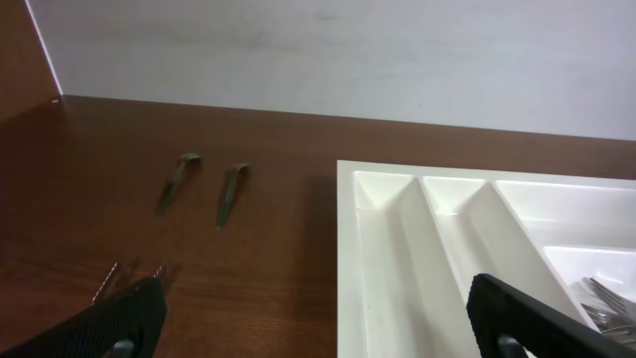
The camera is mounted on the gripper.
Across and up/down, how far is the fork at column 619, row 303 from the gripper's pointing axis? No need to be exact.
Go 27 cm to the right and 15 cm down.
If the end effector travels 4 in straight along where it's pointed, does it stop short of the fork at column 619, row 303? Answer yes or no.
yes
